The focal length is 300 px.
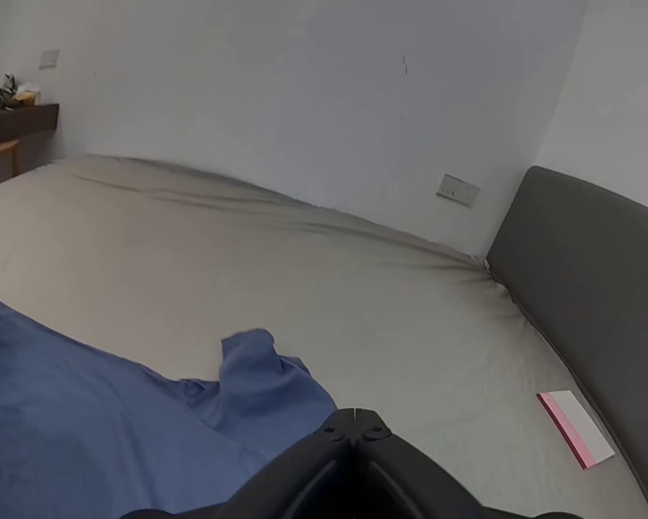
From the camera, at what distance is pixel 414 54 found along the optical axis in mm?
955

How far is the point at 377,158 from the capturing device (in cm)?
113.8

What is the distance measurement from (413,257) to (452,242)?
0.36 m

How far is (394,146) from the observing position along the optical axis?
1114 mm

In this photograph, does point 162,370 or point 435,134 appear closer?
point 162,370

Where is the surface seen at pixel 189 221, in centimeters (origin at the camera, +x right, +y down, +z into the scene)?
(-37.1, -10.8, 78.4)

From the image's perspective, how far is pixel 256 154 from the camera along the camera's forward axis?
3.806ft

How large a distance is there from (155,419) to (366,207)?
3.554 ft

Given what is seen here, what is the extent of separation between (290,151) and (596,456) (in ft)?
4.38

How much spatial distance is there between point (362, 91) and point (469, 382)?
1.04m

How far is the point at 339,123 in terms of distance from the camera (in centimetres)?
109.4

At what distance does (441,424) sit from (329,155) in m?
1.02

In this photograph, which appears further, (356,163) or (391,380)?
(356,163)

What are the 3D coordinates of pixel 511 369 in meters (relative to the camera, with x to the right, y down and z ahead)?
(0.428, 0.248, 0.568)

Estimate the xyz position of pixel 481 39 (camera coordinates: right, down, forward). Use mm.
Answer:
(589, -901, 890)

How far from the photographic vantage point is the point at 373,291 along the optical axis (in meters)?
0.72

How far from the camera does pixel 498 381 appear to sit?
522 mm

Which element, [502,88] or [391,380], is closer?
[391,380]

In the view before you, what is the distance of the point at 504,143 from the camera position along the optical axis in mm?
1059

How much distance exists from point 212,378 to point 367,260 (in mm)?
595

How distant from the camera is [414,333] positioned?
0.60m

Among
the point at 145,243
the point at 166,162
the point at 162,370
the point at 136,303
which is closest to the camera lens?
the point at 162,370

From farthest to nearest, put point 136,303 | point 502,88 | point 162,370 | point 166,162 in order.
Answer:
point 166,162, point 502,88, point 136,303, point 162,370
